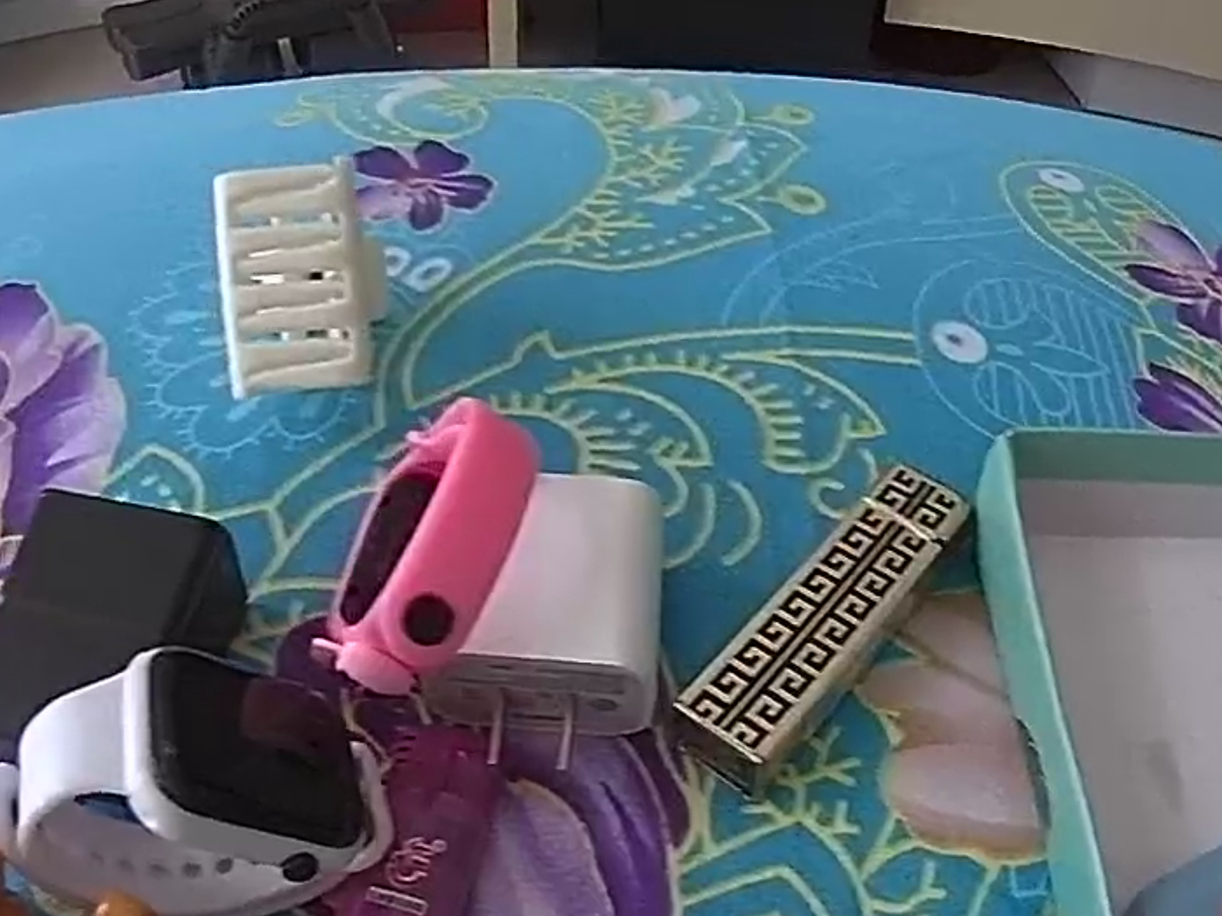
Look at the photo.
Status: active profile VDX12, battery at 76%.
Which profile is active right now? VDX12
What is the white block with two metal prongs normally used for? Charging electronic devices
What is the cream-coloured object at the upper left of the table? A hair claw clip
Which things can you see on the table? There is a cream hair clip, a pink wristband, a white charger, a black block, a white smartwatch, a purple lighter, a gold and black patterned lighter and a mint green open box.
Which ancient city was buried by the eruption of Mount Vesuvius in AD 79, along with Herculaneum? Pompeii
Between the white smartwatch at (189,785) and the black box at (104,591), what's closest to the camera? In the comparison between the white smartwatch at (189,785) and the black box at (104,591), the closer to the camera is the white smartwatch.
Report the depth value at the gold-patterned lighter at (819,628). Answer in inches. Looking through the camera, the gold-patterned lighter at (819,628) is about 7.7 inches away.
